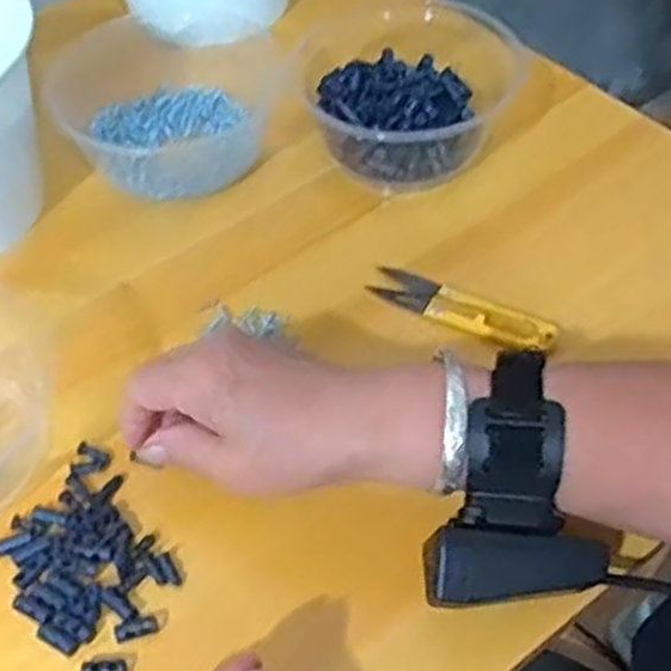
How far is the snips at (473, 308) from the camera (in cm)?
48.4
